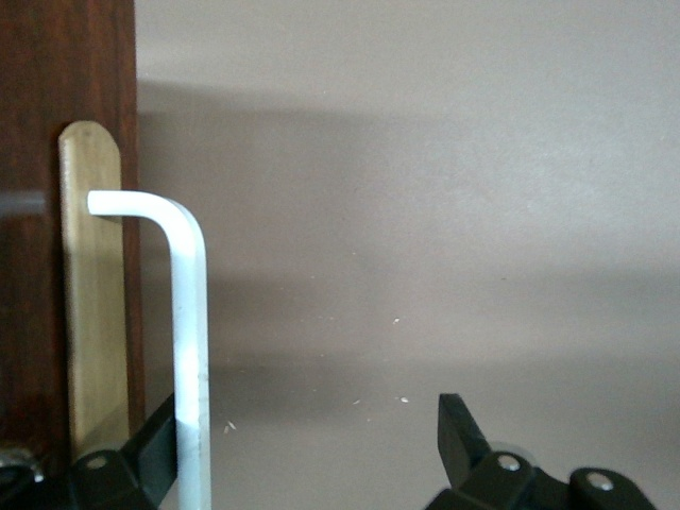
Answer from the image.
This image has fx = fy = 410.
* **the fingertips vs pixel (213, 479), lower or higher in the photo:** Higher
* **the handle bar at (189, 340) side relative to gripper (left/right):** Left
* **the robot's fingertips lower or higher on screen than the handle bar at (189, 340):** Lower
